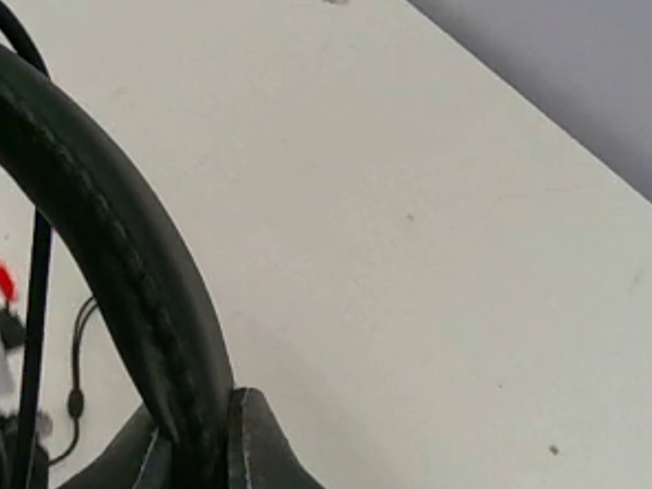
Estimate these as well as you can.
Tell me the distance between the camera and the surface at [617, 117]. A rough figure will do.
about 0.72 m

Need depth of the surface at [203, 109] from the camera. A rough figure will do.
about 0.74 m

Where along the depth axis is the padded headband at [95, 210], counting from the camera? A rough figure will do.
about 0.11 m

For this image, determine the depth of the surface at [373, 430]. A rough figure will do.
about 0.58 m

